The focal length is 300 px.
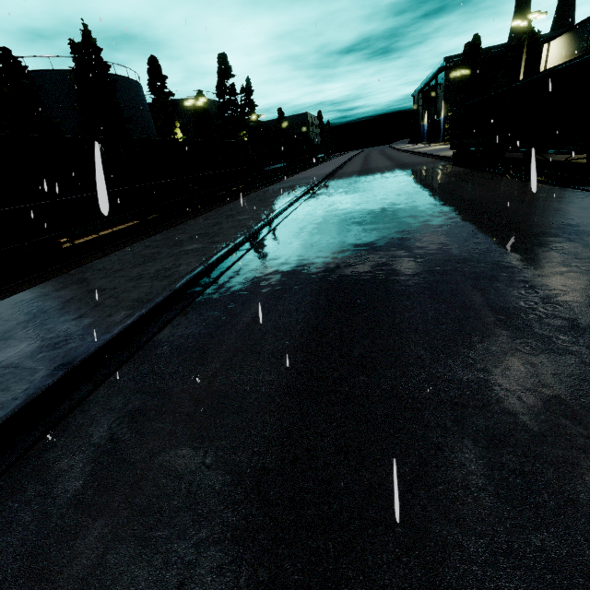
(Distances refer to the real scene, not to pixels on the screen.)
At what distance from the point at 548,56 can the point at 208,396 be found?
39221 mm

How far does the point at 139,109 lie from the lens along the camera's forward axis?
1432 inches

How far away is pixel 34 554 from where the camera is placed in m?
2.30

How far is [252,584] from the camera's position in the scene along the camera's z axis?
193 centimetres

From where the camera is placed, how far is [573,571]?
1751mm

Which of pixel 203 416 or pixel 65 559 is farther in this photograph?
pixel 203 416

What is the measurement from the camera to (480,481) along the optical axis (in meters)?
2.27

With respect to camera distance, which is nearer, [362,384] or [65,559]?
[65,559]

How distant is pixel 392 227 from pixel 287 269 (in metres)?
4.13

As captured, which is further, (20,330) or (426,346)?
(20,330)

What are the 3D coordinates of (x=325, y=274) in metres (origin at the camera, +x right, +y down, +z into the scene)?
(0.69, -0.46, 6.61)

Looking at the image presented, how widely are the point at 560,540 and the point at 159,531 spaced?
2.80 metres

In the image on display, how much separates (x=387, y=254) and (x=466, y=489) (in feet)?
18.1

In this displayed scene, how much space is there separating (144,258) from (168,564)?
9060mm

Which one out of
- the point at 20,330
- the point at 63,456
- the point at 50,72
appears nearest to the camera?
the point at 63,456

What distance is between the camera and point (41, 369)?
4.30 metres

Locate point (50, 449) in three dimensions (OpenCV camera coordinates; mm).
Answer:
(-2692, 1698, 3244)

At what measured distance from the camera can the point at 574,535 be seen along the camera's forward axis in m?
1.90

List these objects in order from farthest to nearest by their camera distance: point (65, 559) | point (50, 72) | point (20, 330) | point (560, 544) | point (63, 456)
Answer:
point (50, 72), point (20, 330), point (63, 456), point (65, 559), point (560, 544)

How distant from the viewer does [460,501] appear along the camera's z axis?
2172mm

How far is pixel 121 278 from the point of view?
790cm

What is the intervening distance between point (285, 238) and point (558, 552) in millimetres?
9299

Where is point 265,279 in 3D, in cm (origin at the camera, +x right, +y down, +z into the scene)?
(-68, -36, 689)
